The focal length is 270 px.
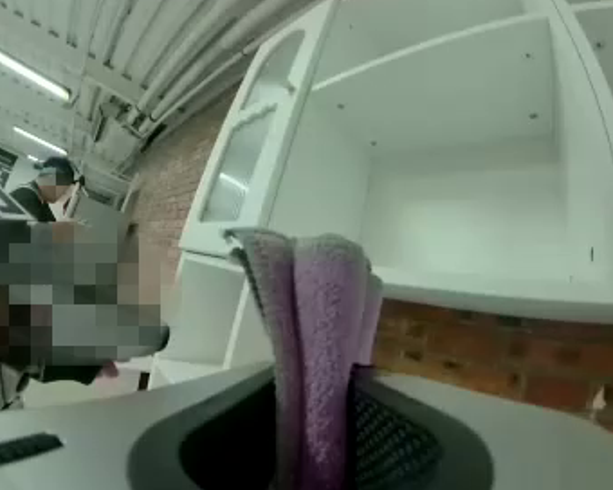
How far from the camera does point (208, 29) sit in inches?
52.85

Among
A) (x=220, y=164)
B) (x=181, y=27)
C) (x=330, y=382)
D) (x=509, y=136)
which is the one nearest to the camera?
(x=330, y=382)

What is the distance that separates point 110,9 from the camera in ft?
4.95

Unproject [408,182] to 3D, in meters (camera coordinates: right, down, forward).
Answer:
(0.218, -0.131, 0.548)

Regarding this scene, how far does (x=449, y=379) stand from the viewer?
1.490 ft

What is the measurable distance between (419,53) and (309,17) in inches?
16.23

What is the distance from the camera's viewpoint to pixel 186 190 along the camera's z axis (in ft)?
5.47

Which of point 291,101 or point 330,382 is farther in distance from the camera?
point 291,101

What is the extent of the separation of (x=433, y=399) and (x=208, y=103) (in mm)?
2542

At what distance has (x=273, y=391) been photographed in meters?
0.09

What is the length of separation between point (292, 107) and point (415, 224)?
1.056 feet

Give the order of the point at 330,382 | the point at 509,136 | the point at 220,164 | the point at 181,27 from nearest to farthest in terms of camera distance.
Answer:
the point at 330,382 → the point at 509,136 → the point at 220,164 → the point at 181,27

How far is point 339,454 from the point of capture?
0.09m

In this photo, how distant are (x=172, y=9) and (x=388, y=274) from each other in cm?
251.5

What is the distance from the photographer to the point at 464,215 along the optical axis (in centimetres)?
45.2

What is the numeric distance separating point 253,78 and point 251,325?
627 millimetres

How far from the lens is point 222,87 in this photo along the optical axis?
74.96 inches

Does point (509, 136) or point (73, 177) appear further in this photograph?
point (73, 177)

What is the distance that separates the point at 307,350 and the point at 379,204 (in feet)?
1.74

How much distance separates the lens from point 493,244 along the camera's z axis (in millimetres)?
406

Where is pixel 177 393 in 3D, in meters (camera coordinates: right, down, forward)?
(-0.039, 0.045, 0.073)

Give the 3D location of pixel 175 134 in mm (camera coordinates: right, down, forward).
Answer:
(-1326, -1103, 2461)
